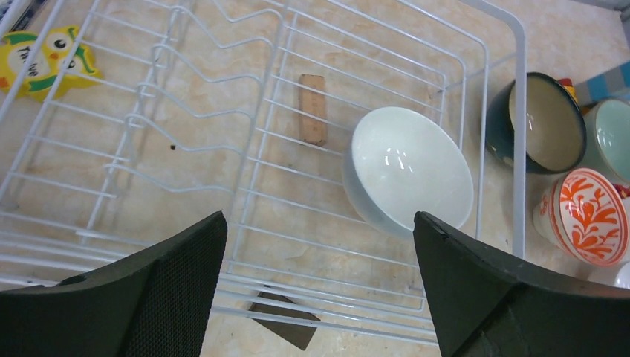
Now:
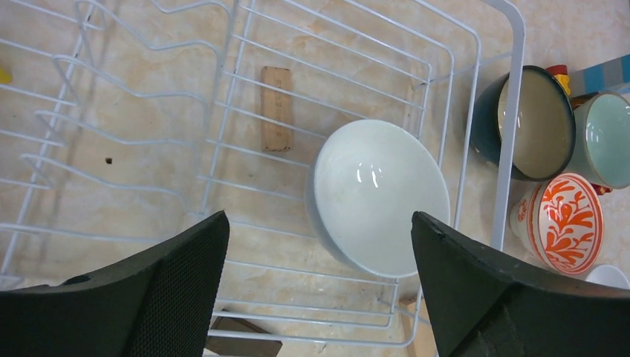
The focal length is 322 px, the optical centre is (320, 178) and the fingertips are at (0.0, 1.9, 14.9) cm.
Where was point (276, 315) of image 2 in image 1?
[314, 296]
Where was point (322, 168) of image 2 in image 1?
[353, 153]
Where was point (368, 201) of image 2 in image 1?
[397, 187]
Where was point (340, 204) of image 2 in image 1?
[372, 188]
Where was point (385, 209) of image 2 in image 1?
[413, 195]
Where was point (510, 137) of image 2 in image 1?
[521, 127]
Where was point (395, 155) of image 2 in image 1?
[419, 140]
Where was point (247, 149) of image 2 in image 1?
[289, 138]
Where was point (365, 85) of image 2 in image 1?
[389, 90]
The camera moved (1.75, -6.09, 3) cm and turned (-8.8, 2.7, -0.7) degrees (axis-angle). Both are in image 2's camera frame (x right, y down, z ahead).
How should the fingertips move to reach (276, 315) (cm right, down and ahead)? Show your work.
Same point in image 1: (314, 296)
Lens distortion: small
Corrected for the turn = (314, 296) rotated by (8.8, -2.7, 0.7) degrees = (298, 242)
Disparity in y = 242 - 315 = -73 px
Pixels from centre = 242 - 178 = 64 px
Depth = (focal length · move down - pixels from centre · move ahead) / disparity = (322 · (-6.09) - 64 · 3) / (-73) = (-1960.98 - 192) / (-73) = -2152.98 / (-73) = 29.5 cm
Right of the camera = (x - centre x) · depth / focal length = (276 - 320) · 29.5 / 322 = -4.0 cm
Down from the camera = (y - centre y) · depth / focal length = (315 - 178) · 29.5 / 322 = 12.6 cm
Offset = (right, down, depth) - fingertips = (-4.0, 12.6, 29.5) - (0.0, 1.9, 14.9) = (-4.0, 10.7, 14.6) cm
Would the fingertips close on that exact spot? no
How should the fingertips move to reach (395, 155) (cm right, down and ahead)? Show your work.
Same point in image 1: (419, 140)
Lens distortion: small
Corrected for the turn = (419, 140) rotated by (8.8, -2.7, 0.7) degrees = (406, 91)
Disparity in y = 91 - 155 = -64 px
Pixels from centre = 91 - 178 = -87 px
Depth = (focal length · move down - pixels from centre · move ahead) / disparity = (322 · (-6.09) - (-87) · 3) / (-64) = (-1960.98 - (-261)) / (-64) = -1699.98 / (-64) = 26.6 cm
Right of the camera = (x - centre x) · depth / focal length = (395 - 320) · 26.6 / 322 = 6.2 cm
Down from the camera = (y - centre y) · depth / focal length = (155 - 178) · 26.6 / 322 = -1.9 cm
Offset = (right, down, depth) - fingertips = (6.2, -1.9, 26.6) - (0.0, 1.9, 14.9) = (6.2, -3.8, 11.7) cm
Would the fingertips close on that exact spot? no
